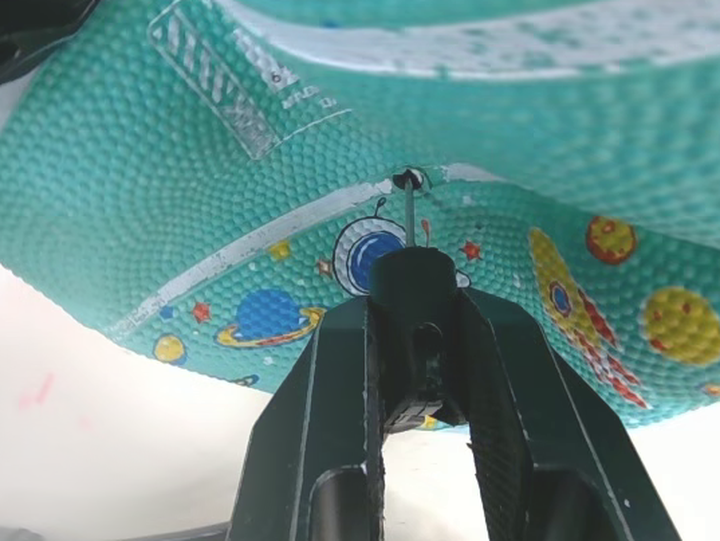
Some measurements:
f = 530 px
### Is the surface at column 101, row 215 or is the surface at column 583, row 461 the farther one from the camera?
the surface at column 101, row 215

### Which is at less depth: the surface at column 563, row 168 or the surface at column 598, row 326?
the surface at column 563, row 168

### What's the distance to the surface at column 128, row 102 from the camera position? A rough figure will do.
10 cm

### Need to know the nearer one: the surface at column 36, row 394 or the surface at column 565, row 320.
the surface at column 565, row 320

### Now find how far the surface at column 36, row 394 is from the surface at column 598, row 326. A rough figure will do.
22 cm

